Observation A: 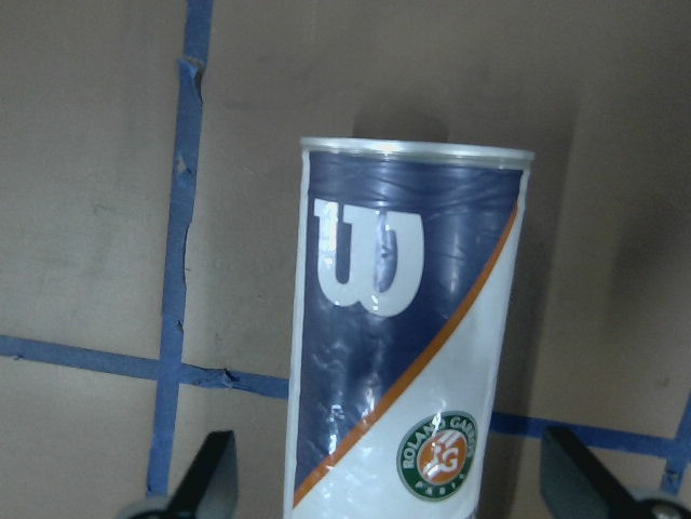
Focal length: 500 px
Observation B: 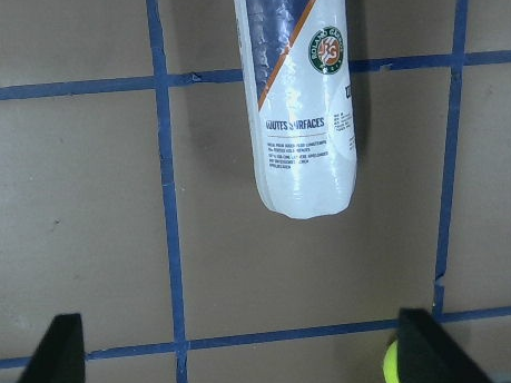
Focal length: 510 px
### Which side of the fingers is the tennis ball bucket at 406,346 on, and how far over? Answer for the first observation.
0.5 centimeters right

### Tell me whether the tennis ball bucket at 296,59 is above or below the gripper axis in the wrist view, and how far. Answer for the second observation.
9.2 centimeters up

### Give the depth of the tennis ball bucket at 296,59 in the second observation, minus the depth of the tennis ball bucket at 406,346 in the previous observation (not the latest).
18.5 centimeters

